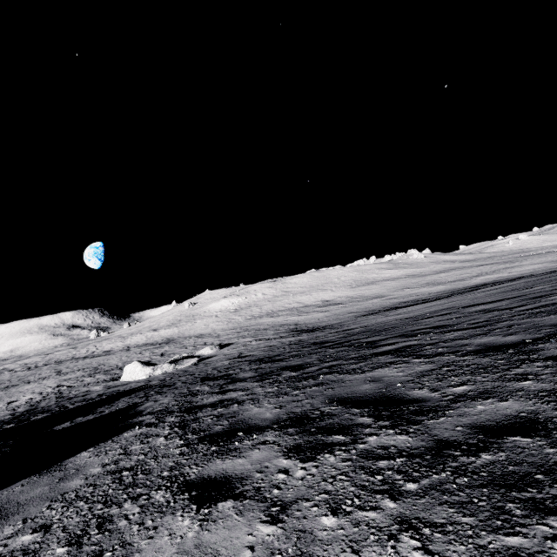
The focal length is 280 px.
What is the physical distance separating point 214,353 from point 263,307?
3586cm

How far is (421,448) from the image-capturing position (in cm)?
206

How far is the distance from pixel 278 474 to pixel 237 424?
163cm

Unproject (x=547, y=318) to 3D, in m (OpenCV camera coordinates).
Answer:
(5.19, 0.76, 5.37)

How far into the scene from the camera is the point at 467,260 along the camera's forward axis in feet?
253

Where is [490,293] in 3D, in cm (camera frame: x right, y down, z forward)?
(1156, 83, 1519)

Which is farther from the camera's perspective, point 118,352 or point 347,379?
point 118,352

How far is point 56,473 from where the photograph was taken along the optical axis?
3572 millimetres

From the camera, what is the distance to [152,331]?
63.7 m

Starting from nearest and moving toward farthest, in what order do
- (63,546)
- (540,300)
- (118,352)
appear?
(63,546) → (540,300) → (118,352)

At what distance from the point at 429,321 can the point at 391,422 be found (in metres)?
8.15

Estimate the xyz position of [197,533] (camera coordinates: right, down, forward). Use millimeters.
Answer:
(-508, 1594, 1738)

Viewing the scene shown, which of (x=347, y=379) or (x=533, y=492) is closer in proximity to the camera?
(x=533, y=492)

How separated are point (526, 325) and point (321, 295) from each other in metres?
52.4

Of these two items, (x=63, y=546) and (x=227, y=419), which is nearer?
(x=63, y=546)

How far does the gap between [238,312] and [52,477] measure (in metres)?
58.0

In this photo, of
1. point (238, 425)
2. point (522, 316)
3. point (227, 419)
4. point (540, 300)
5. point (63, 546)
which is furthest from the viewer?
point (540, 300)

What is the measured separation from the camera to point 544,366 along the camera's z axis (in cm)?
303

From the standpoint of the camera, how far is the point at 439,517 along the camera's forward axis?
4.62 feet

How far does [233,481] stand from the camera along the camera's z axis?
2250 millimetres

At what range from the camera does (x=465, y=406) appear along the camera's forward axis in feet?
8.39

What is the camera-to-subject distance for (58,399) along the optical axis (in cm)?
1711

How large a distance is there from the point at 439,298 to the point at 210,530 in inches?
1022
